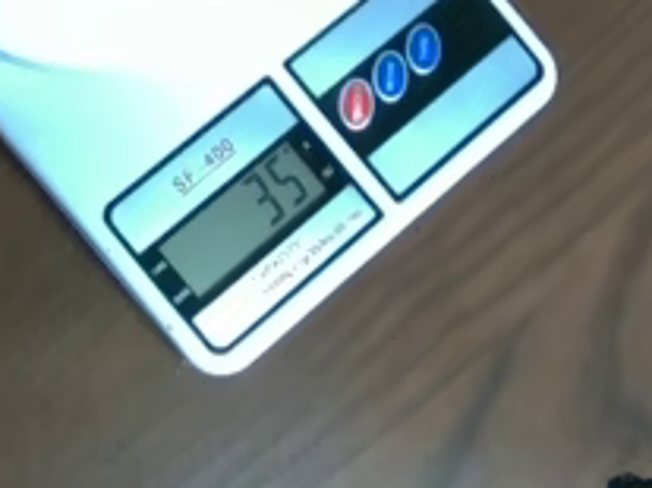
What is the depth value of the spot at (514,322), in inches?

13.3

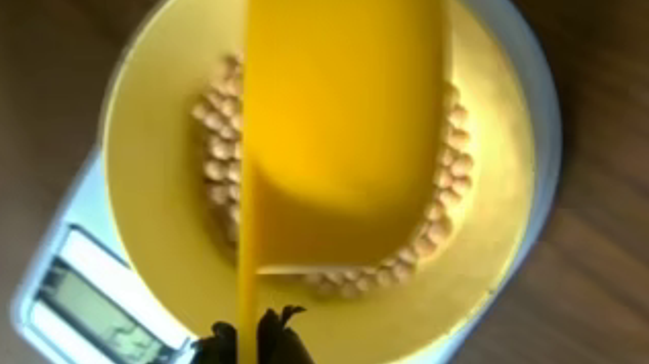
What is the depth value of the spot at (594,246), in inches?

9.8

